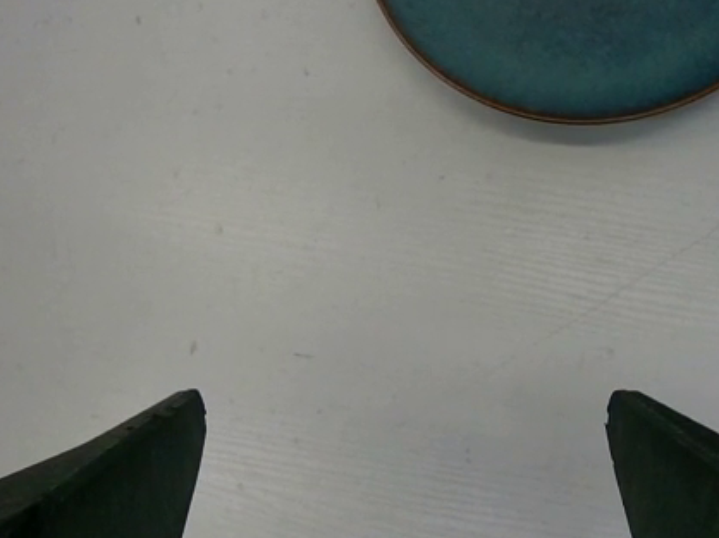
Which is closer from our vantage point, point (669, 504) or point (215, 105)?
point (669, 504)

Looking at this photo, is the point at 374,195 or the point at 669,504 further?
the point at 374,195

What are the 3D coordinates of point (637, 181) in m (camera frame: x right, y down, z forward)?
(0.129, -0.041, 0.308)

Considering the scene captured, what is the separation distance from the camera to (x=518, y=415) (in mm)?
314

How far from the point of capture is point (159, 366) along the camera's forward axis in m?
0.370

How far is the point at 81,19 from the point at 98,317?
0.558 feet

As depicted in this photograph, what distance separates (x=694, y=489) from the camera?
0.324 ft

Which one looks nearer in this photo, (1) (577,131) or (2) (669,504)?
(2) (669,504)

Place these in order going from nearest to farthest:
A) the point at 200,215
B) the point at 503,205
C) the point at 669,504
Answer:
the point at 669,504, the point at 503,205, the point at 200,215

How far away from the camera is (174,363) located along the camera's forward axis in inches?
14.49

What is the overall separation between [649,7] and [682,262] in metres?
0.115

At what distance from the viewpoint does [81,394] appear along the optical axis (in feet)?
1.256

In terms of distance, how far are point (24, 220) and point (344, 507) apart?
9.65 inches

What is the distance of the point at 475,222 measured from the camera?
1.076 feet

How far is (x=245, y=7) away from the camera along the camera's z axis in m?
0.373

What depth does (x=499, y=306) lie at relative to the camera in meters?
0.321

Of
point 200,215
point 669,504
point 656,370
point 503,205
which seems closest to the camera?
point 669,504

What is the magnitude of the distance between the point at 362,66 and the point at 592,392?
0.651ft

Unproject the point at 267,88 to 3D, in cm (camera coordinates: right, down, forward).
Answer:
(-4.8, -9.5, 36.6)

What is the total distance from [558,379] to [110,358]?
9.43 inches

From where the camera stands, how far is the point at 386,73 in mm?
347

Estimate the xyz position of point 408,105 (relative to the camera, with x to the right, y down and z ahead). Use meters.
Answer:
(0.025, -0.082, 0.342)

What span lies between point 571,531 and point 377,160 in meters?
0.203
